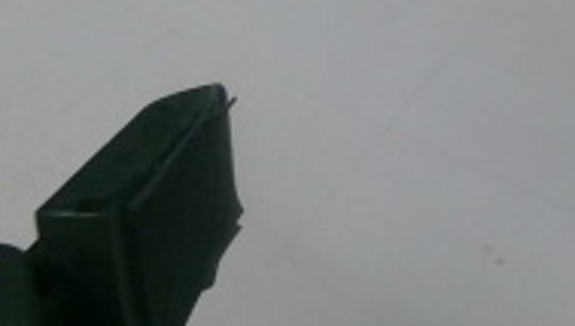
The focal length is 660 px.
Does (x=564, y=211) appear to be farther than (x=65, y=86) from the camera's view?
No

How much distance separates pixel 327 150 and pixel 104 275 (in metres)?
0.196

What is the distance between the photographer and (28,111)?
0.295 meters

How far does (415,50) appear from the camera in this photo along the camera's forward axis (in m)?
0.302

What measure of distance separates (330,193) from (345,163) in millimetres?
16

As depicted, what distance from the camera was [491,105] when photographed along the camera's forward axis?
0.899 feet

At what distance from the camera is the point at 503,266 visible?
22.3 cm

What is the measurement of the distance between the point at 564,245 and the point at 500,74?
0.092 m

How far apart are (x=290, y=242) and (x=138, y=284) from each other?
0.167 meters

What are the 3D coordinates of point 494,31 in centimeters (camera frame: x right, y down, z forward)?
(10.0, -6.3, 30.5)

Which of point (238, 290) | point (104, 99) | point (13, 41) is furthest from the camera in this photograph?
point (13, 41)

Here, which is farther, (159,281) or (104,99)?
(104,99)

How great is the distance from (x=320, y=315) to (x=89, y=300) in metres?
0.153

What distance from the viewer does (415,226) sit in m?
0.237

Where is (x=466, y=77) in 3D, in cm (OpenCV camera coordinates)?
(8.1, -3.8, 28.7)

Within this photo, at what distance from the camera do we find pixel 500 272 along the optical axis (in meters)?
0.222

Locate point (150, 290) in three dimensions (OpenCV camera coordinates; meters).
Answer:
(-0.014, 0.014, 0.076)

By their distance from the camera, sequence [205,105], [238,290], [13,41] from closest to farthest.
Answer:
[205,105] → [238,290] → [13,41]

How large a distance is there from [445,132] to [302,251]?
0.258ft

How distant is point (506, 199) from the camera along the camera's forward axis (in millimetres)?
241

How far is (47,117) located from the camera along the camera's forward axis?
0.292m

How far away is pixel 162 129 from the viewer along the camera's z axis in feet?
0.287

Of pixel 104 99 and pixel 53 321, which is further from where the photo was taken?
pixel 104 99
